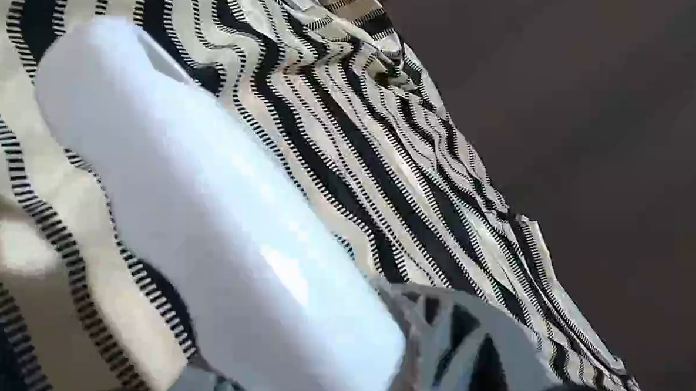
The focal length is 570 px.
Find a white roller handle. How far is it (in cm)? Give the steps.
Location: (287, 316)
Edges: (162, 270), (286, 175)
Size in the image = sqrt((286 - 162)**2 + (270 - 175)**2) = 156 px
Actual size ~ 2.6 cm
Depth = focal length * actual size / size in the image = 570 * 2.6 / 156 = 9.5 cm
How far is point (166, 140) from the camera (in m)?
0.094
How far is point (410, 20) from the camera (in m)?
1.072
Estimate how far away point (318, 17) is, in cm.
34.1
